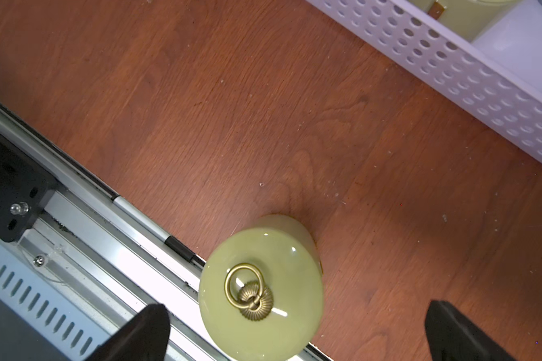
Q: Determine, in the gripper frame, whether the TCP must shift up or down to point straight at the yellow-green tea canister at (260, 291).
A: down
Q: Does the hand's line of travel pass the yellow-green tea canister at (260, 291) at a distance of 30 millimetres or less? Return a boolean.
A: false
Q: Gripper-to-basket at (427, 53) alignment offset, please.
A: 98 millimetres to the right and 66 millimetres up
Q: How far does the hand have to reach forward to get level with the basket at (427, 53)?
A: 163 millimetres
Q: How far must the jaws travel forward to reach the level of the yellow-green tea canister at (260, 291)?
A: 47 millimetres
